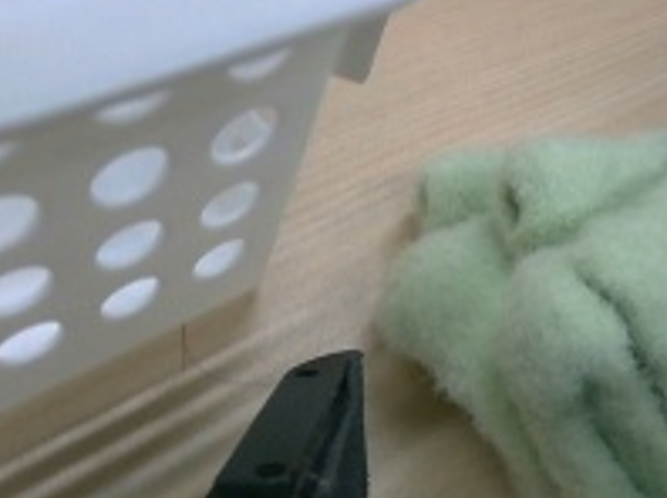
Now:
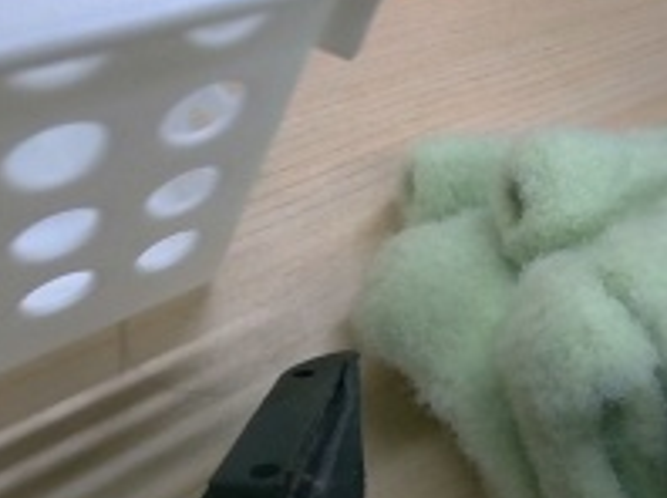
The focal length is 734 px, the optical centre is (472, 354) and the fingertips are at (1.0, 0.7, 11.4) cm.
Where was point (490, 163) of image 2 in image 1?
[493, 172]
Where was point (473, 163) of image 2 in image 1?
[479, 173]
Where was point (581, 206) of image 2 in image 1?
[572, 205]
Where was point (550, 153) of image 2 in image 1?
[541, 159]
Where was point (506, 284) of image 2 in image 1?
[507, 279]
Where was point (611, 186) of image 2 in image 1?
[600, 185]
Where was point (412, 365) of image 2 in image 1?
[429, 356]
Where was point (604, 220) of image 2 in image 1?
[590, 215]
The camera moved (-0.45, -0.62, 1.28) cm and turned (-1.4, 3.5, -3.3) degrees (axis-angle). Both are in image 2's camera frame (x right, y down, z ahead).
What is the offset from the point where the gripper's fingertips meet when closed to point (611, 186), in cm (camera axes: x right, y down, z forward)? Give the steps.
Same point in image 1: (600, 185)
Lens distortion: small
With the camera's turn undone = (600, 185) rotated by (1.4, -3.5, 3.3) degrees = (565, 174)
Disparity in x = 565 - 611 = -46 px
Pixels from centre = 565 - 472 = 93 px
Depth = (focal length * move right - pixels from centre * move ahead) / disparity = (734 * (-0.45) - 93 * 1.28) / (-46) = (-330.3 - 119.04) / (-46) = -449.34 / (-46) = 9.8 cm
Right of the camera = (x - centre x) * depth / focal length = (611 - 472) * 9.8 / 734 = 1.9 cm
Down from the camera = (y - centre y) * depth / focal length = (186 - 354) * 9.8 / 734 = -2.2 cm
Offset = (right, down, depth) - fingertips = (1.9, -2.2, 9.8) - (1.0, 0.7, 11.4) = (0.9, -2.9, -1.6) cm
Would closing now pinch that exact spot? no
